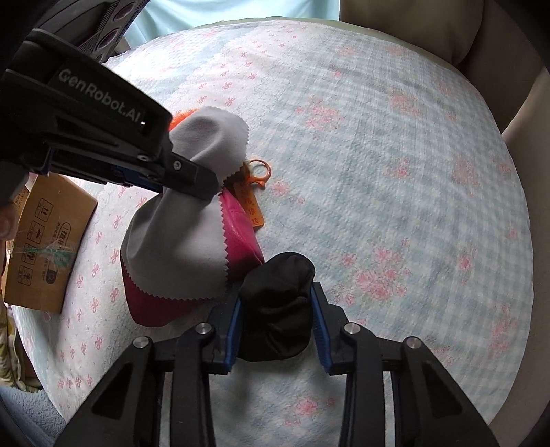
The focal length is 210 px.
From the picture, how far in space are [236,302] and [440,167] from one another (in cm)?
21.5

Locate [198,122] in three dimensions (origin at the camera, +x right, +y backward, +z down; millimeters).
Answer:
(-50, -117, -74)

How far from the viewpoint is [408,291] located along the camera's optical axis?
127 mm

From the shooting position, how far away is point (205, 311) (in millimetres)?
140

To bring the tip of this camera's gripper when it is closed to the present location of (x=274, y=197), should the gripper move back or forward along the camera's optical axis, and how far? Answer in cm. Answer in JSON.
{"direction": "forward", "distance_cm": 3.4}

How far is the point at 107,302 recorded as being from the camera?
0.501 ft

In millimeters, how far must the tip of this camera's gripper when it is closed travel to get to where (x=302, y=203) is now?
70

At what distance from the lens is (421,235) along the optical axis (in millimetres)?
138

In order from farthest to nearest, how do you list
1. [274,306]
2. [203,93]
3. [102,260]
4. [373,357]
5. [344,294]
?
[203,93], [102,260], [344,294], [274,306], [373,357]

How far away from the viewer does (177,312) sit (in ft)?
0.403

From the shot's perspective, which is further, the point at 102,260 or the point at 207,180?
the point at 102,260

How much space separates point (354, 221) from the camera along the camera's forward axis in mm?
149

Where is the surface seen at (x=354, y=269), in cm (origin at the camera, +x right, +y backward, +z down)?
(5.5, -13.9, 2.4)

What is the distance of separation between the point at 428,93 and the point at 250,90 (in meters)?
0.254

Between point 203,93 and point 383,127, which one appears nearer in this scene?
point 383,127

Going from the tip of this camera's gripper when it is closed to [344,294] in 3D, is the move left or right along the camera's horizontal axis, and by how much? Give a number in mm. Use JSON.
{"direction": "right", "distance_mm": 46}

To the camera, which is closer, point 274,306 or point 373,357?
point 373,357

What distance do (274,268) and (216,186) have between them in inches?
2.39

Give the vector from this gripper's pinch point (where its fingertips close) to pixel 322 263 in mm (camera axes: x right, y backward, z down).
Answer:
(31, -13, -17)

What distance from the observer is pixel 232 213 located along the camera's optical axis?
123 mm

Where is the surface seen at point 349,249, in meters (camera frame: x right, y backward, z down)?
(0.052, -0.143, 0.010)

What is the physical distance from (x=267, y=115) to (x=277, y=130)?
2.7cm

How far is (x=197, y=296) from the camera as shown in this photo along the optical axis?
117 millimetres

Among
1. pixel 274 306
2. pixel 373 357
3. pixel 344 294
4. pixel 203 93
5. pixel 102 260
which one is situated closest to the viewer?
pixel 373 357

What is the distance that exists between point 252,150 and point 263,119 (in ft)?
0.146

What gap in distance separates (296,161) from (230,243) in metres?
0.098

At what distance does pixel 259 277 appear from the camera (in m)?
0.108
